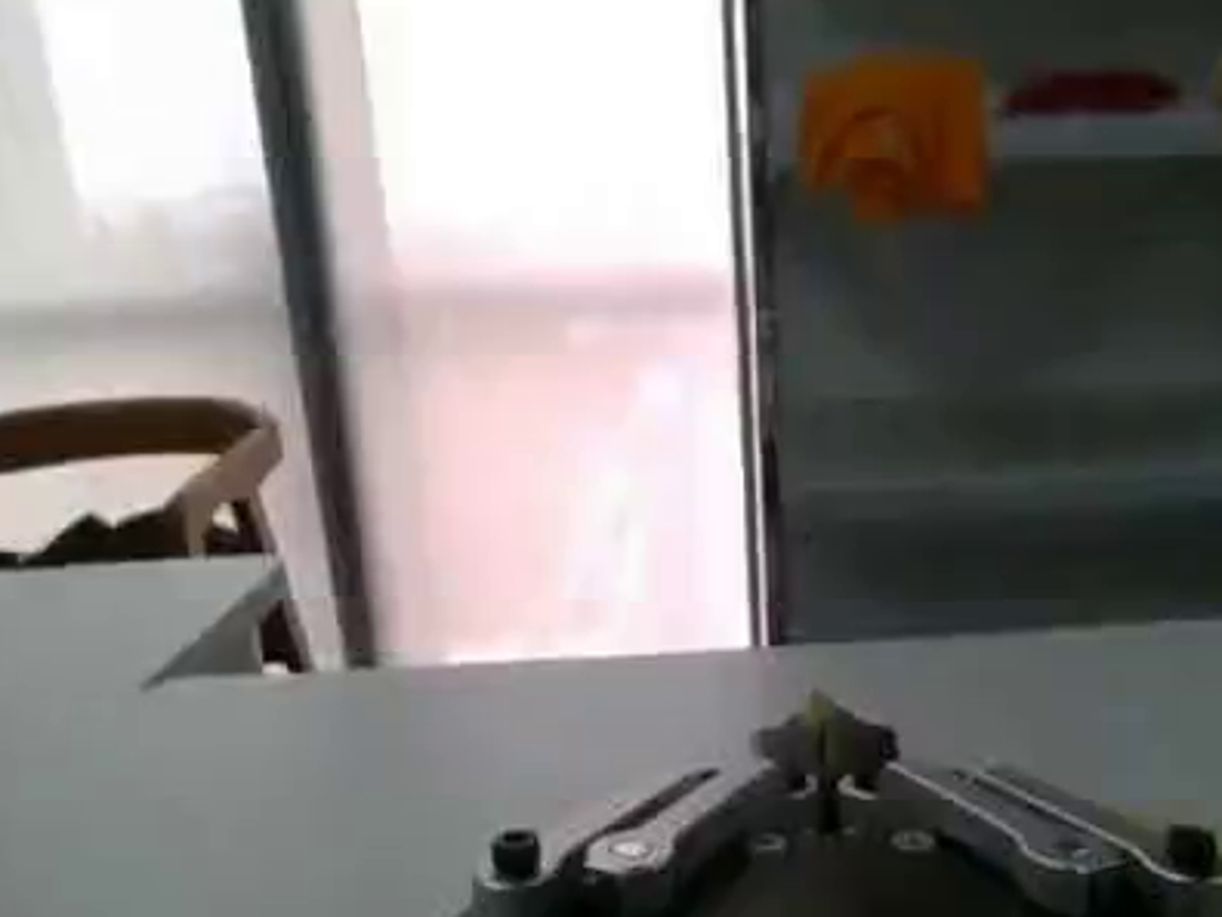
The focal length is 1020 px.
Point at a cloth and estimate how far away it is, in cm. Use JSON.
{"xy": [896, 112], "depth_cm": 97.5}
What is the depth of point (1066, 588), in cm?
148.3
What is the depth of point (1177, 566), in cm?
148.3
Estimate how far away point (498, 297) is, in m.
1.597
